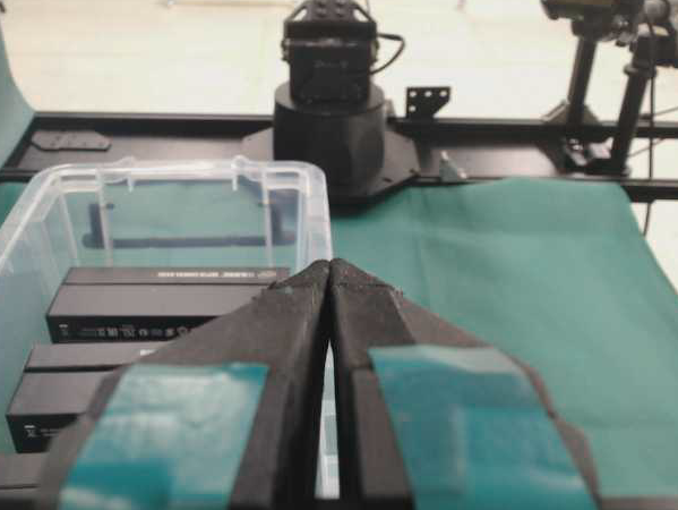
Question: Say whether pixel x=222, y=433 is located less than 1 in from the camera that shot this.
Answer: No

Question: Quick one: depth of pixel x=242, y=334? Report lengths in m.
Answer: The camera is 0.112 m from pixel x=242, y=334.

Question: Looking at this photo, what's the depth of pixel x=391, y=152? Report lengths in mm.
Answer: Looks like 770 mm.

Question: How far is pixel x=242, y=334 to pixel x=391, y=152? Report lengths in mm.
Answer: Looks like 672 mm.

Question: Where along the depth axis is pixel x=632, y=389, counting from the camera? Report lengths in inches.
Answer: Roughly 22.4 in from the viewpoint.

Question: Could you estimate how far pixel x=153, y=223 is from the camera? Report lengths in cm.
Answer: The camera is 51.8 cm from pixel x=153, y=223.

